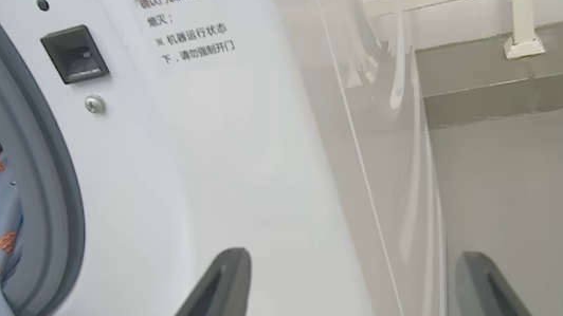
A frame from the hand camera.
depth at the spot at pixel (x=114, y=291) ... 27.8 centimeters
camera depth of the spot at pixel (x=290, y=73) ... 16.3 centimeters
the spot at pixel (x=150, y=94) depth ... 18.3 centimeters
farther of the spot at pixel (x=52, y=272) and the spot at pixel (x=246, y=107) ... the spot at pixel (x=52, y=272)
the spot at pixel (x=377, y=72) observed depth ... 28.4 centimeters
